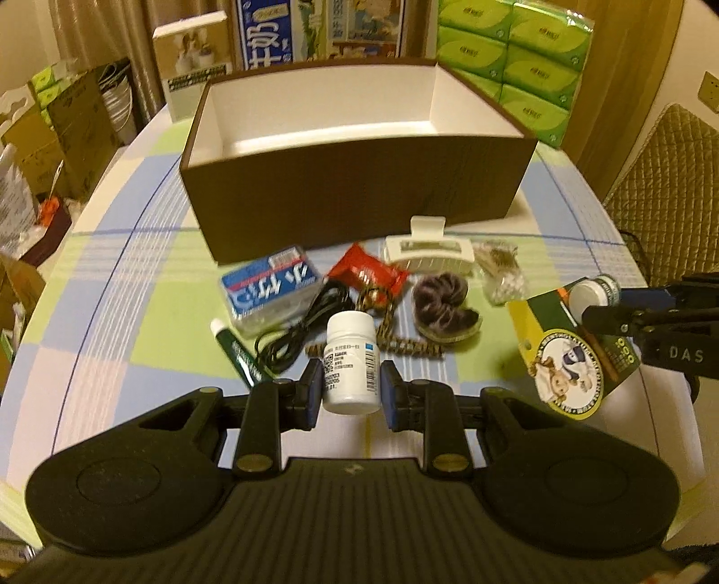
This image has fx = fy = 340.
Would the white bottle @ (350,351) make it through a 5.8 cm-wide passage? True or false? true
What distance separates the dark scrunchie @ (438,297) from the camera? Estimated at 27.4 cm.
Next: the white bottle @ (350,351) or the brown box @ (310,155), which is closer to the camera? The white bottle is closer.
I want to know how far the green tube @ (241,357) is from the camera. It's about 26.2 cm away.
